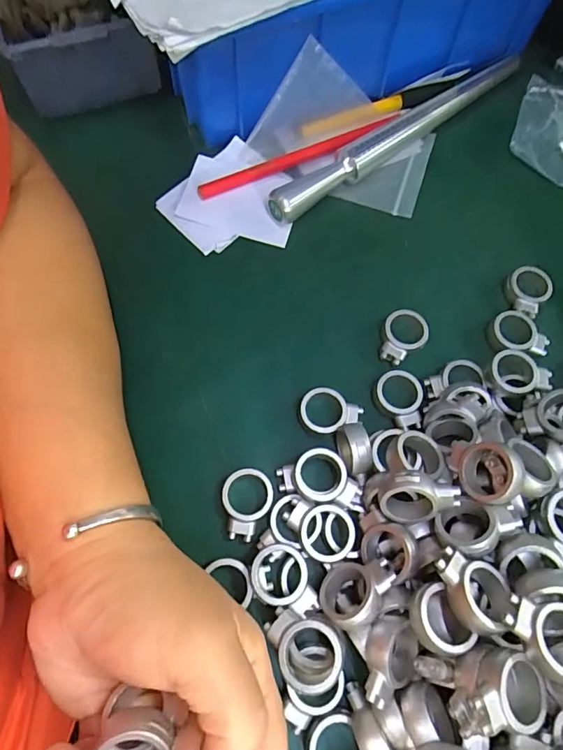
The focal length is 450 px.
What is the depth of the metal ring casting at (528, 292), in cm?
27.9
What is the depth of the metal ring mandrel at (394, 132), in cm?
31.4
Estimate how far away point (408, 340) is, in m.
0.260
